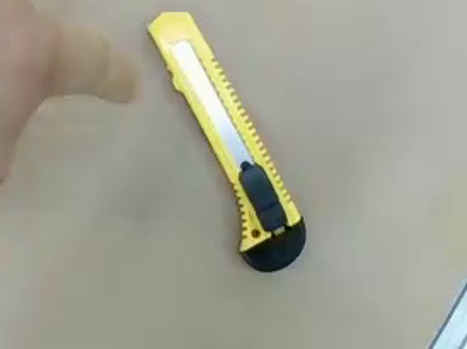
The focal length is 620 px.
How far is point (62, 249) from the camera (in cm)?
33.1
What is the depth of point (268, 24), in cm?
30.3
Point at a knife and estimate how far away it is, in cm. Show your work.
Pixel: (229, 140)
Edges: (179, 12), (284, 267)
Apparent size = √((284 − 179)² + (267 − 12)²) = 276 px
Physical size ≈ 14.4 cm
Depth = focal length × physical size / apparent size = 620 × 14.4 / 276 = 32.3 cm
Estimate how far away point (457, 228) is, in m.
0.329
